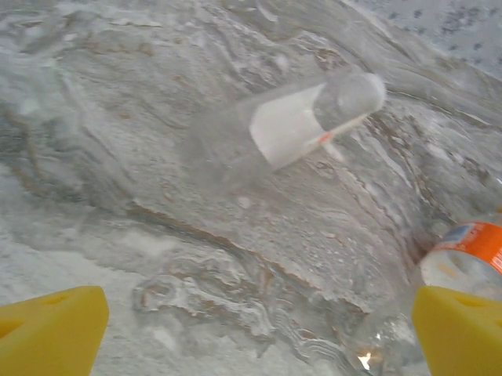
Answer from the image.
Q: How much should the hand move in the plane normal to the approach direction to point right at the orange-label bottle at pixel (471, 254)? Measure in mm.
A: right: 170 millimeters and down: 81 millimeters
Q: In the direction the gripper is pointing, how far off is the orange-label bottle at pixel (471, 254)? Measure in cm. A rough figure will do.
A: 13 centimeters
